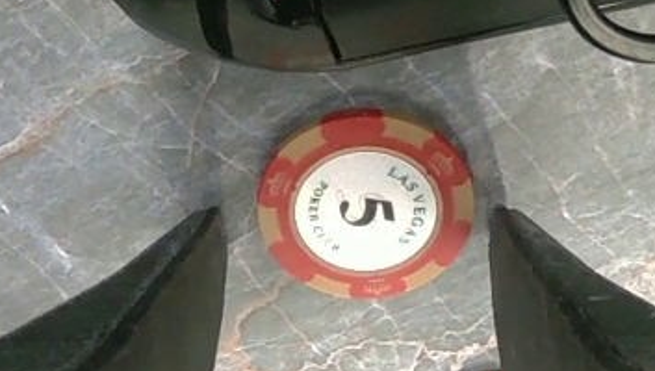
> Next: the spot at pixel <351, 225> or the spot at pixel <95, 323>, which is closer to the camera?
Going with the spot at pixel <95, 323>.
> Checking: how far is the spot at pixel <2, 158> from my camera right now? Report lengths in meters.
It's roughly 0.146 m from the lens.
> Identify the one closer to the camera: the spot at pixel <223, 340> or the spot at pixel <416, 143>.
The spot at pixel <416, 143> is in front.
